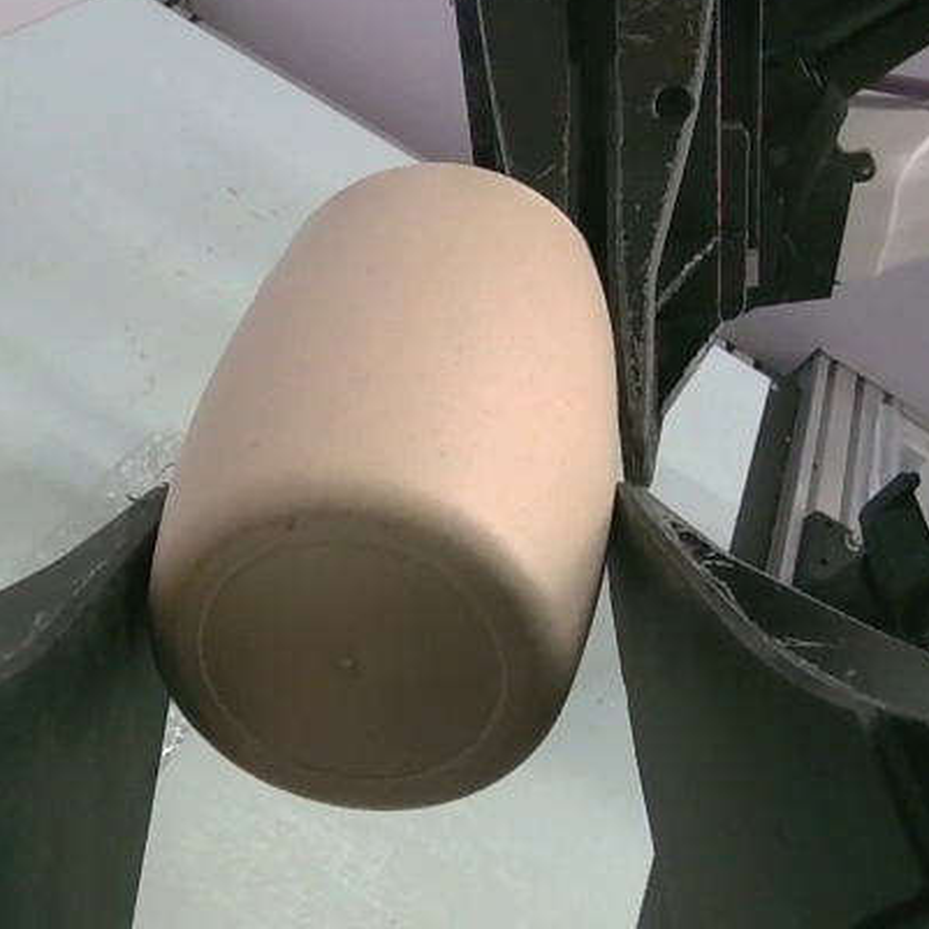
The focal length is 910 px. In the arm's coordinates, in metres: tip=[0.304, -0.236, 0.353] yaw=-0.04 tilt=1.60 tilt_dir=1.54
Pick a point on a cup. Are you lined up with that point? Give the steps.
Cup: at (404, 374)
Spot straight below the gripper: (399, 487)
Error right in the picture ≈ -0.011 m
Error up in the picture ≈ -0.008 m (measured parallel to the ground, though from here the point appears above the landing spot)
Picture right, in the arm's axes = (cos(yaw), sin(yaw)) = (cos(-0.04), sin(-0.04)) = (0.999, -0.040)
Picture up, in the arm's axes = (-sin(yaw), cos(yaw)) = (0.040, 0.999)
Move = error right * picture right + error up * picture up = -0.011 * (0.999, -0.040) + (-0.008) * (0.040, 0.999) = (-0.011, -0.008) m
Goal = tip + move = (0.304, -0.236) + (-0.011, -0.008) = (0.293, -0.244) m
Length of the move = sqrt((-0.011)^2 + (-0.008)^2) = 0.014 m
Lined up (within 0.02 m)? 0.014 < 0.02, so yes
